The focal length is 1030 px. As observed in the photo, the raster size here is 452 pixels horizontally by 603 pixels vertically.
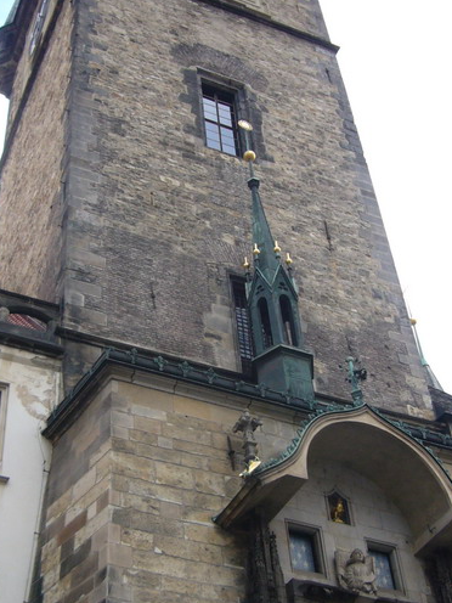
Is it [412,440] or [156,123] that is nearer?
[412,440]

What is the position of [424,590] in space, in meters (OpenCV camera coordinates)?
(2.34, 3.41, 12.06)

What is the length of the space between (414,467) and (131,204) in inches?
283

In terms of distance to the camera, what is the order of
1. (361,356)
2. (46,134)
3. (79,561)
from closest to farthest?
(79,561) → (361,356) → (46,134)

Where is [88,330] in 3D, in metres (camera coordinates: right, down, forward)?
(-2.00, 0.42, 14.80)

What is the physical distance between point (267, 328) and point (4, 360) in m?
4.04

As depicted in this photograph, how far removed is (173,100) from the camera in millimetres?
19893

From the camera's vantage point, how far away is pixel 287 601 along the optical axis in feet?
35.5

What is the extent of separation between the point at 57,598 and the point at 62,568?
1.19 ft

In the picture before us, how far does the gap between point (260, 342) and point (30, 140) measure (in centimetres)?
964

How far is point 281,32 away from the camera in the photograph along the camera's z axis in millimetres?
23674

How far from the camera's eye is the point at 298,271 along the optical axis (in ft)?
58.5

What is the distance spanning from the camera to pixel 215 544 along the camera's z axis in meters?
11.0

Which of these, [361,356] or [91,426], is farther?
[361,356]

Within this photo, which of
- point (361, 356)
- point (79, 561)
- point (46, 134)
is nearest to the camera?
point (79, 561)

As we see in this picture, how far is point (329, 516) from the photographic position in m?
12.1

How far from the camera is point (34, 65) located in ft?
79.1

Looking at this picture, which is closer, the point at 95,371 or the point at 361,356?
the point at 95,371

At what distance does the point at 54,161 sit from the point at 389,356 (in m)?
7.11

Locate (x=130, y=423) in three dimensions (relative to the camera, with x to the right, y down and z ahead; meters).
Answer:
(-1.08, 1.39, 11.55)

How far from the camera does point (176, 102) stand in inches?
783

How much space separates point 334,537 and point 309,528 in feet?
1.17

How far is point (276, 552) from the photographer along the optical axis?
36.3 feet
